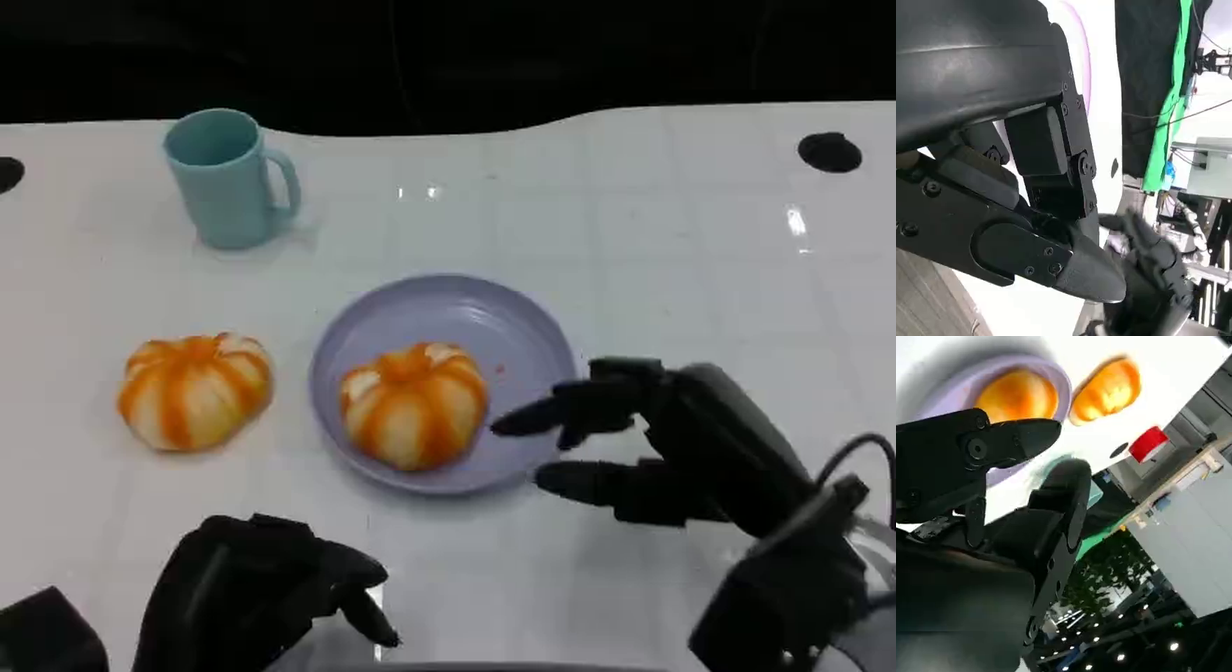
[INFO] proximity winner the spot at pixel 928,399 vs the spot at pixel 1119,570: spot at pixel 928,399
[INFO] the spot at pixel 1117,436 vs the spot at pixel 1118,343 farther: spot at pixel 1117,436
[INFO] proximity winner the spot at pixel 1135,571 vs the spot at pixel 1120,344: spot at pixel 1120,344
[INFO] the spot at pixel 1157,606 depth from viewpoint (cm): 426.1
